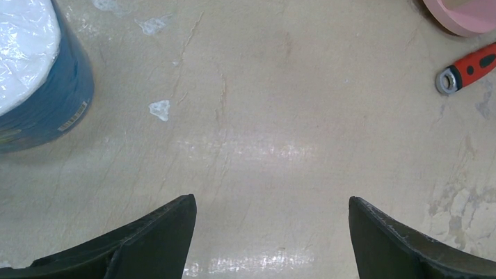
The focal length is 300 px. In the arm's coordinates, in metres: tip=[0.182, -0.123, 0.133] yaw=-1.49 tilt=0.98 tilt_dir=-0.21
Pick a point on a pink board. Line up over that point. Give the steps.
Pink board: pixel (476, 18)
Going straight down, the gripper lands at: (219, 191)
Gap right in the picture ≈ 0.309 m
Gap up in the picture ≈ 0.215 m
Picture right, in the arm's axes = (cos(yaw), sin(yaw)) = (cos(-1.49), sin(-1.49)) = (0.081, -0.997)
Picture up, in the arm's axes = (-sin(yaw), cos(yaw)) = (0.997, 0.081)
Move = gap right × picture right + gap up × picture up = 0.309 × (0.081, -0.997) + 0.215 × (0.997, 0.081) = (0.239, -0.291) m
Target = tip + move = (0.182, -0.123) + (0.239, -0.291) = (0.421, -0.414) m
Length of the move = √(0.239² + (-0.291)²) = 0.377 m
Lined up before the move (within 0.02 m)? 0.377 ≥ 0.02, so no
